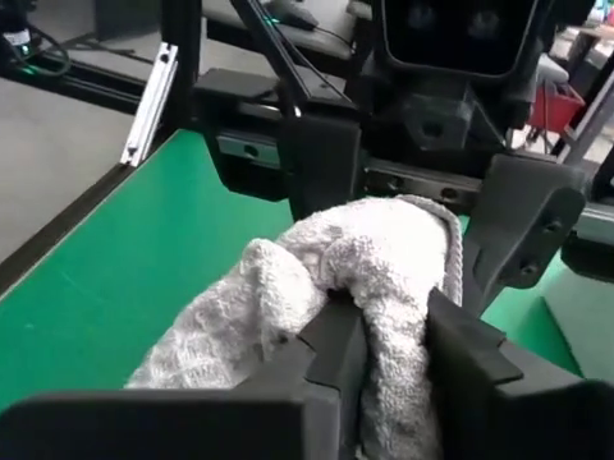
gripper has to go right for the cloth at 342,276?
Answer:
No.
